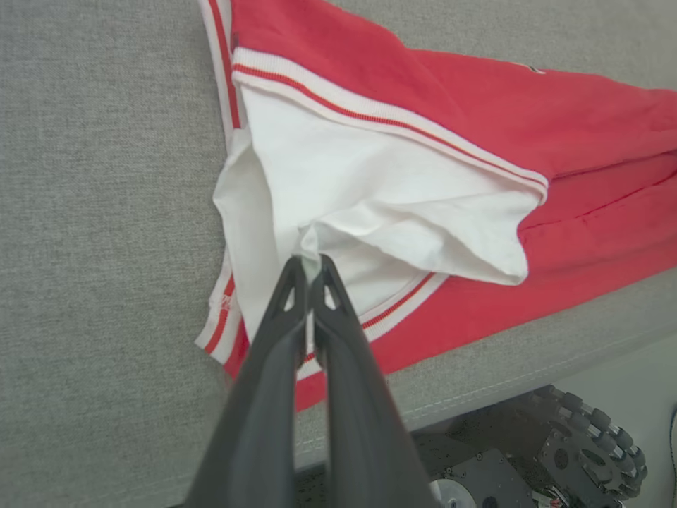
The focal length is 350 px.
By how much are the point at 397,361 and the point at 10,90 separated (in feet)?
0.672

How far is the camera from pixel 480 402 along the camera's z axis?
7.75 inches

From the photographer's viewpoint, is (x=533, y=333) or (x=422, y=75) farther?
(x=533, y=333)

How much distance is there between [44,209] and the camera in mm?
117

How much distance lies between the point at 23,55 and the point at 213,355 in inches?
5.74

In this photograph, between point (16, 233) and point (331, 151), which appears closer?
point (16, 233)

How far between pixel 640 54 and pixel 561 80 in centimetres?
18.1

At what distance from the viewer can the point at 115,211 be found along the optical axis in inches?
5.01

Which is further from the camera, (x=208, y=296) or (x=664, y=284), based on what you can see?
(x=664, y=284)

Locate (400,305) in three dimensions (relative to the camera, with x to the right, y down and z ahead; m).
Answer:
(0.030, 0.025, 0.177)

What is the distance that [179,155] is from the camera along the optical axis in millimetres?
141

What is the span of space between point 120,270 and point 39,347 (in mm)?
39

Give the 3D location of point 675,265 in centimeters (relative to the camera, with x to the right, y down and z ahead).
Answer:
(26.6, 0.9, 29.3)

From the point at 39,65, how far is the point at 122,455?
15.9cm

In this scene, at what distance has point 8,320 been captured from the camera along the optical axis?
0.357ft

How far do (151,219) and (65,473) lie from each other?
100mm

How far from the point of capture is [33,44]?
121 millimetres

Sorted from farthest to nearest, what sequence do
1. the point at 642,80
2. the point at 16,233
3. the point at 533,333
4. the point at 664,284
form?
the point at 642,80, the point at 664,284, the point at 533,333, the point at 16,233

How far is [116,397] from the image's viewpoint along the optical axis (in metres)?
0.122

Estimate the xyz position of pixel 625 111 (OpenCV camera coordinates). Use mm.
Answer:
(204, -102, 257)

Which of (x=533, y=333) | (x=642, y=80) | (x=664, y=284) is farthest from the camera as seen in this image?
(x=642, y=80)

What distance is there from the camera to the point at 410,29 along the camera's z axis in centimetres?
20.6

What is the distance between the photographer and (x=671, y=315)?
28.6 cm
